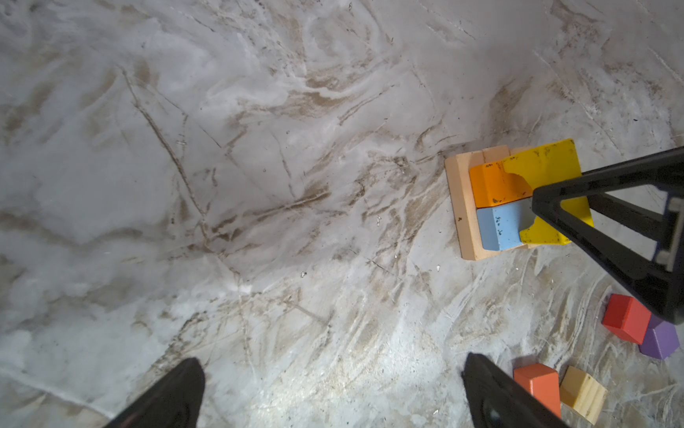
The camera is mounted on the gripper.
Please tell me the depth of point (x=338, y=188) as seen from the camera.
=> ~18.9 centimetres
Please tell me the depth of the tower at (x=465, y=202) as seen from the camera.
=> ~20.1 centimetres
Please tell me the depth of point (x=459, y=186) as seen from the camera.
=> ~20.3 centimetres
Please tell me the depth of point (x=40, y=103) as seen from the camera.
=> ~14.5 centimetres
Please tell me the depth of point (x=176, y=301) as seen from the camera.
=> ~15.6 centimetres
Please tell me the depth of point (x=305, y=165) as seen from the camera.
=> ~18.3 centimetres
